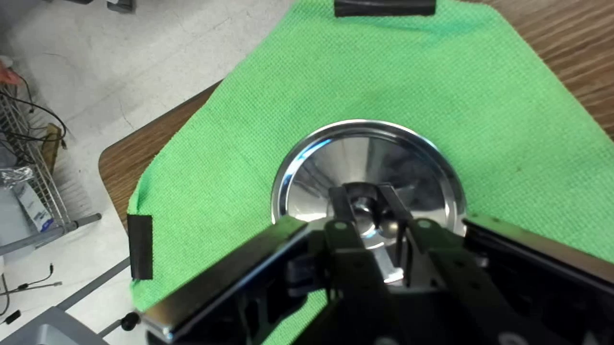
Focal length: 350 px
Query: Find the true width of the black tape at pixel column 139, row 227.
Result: 18 millimeters
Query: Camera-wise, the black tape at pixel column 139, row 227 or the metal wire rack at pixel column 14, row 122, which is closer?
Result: the black tape
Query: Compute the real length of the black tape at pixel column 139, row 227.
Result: 51 millimeters
